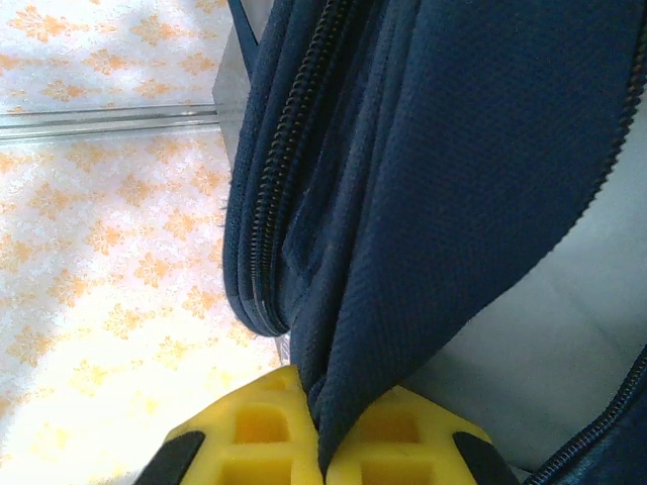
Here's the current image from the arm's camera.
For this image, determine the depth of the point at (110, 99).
24.7 inches.
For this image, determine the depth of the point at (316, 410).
2.7 inches.
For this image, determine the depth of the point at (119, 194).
26.3 inches.
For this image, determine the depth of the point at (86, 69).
21.4 inches.
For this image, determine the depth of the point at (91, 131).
25.8 inches.
